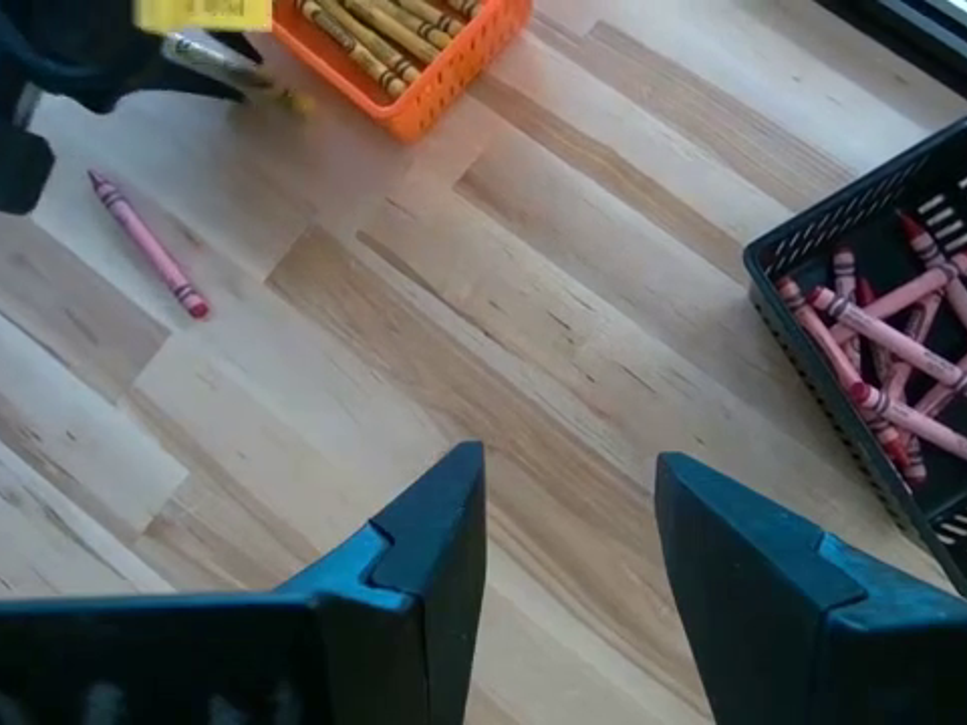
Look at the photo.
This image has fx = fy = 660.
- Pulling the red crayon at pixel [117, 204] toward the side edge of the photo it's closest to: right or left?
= left
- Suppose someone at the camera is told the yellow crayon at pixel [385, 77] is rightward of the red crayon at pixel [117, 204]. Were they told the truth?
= yes
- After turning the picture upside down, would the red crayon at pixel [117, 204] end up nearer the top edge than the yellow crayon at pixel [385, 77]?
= yes
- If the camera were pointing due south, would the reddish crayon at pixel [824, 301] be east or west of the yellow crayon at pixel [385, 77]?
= west
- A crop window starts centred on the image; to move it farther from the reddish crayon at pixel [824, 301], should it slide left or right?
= left
